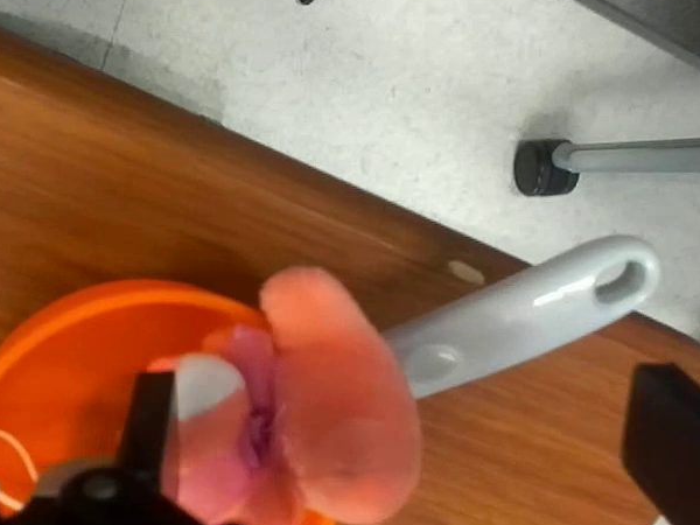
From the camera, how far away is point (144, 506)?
0.109 metres

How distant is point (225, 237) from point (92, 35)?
772mm

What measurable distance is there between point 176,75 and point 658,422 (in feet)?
2.747

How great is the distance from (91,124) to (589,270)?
0.115 m

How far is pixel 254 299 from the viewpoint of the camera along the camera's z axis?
209mm

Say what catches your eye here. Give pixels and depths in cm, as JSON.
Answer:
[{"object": "pinkish-red rabbit toy", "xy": [342, 415], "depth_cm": 16.5}]

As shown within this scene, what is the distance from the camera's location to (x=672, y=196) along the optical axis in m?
1.071

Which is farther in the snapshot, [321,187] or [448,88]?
[448,88]

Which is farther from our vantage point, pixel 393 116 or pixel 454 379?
pixel 393 116

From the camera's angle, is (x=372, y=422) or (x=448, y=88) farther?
(x=448, y=88)

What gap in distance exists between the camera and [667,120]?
105.1cm

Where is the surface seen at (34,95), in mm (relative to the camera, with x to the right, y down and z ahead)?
(-70, -37, 187)

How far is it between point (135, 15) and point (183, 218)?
769 mm

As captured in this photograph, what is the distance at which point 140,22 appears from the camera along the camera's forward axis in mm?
905

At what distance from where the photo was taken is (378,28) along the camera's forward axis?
0.955 metres

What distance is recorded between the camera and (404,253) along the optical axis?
216 mm

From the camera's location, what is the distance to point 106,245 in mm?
198

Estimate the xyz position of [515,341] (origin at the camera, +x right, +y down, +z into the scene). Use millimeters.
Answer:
(36, 18, 196)
